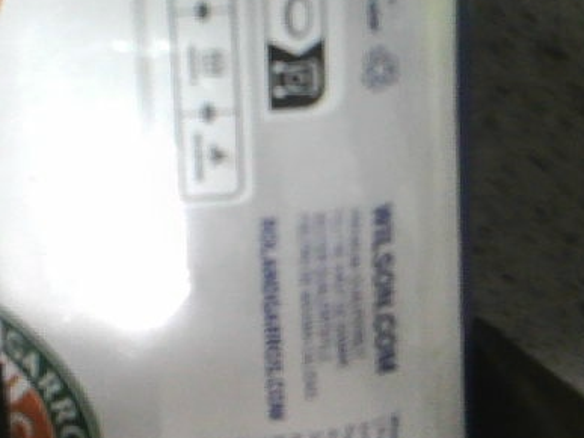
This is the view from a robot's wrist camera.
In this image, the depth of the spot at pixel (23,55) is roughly 7.4 centimeters.
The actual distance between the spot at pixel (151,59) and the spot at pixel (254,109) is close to 1.2 centimeters.
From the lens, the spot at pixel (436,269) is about 8.7 centimeters away.
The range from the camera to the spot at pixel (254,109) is 7.7 centimeters.
